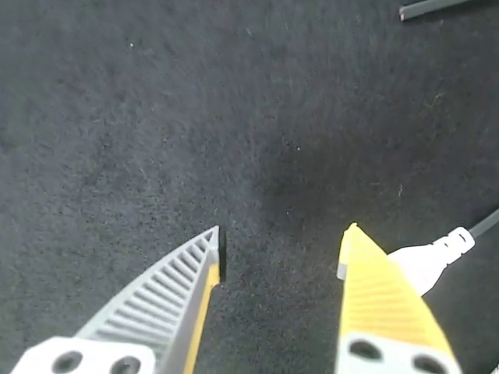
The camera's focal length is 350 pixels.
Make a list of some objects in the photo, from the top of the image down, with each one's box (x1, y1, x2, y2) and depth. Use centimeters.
dark gray cable: [469, 209, 499, 238]; 14.8 cm
white cable connector: [388, 227, 475, 295]; 14.6 cm

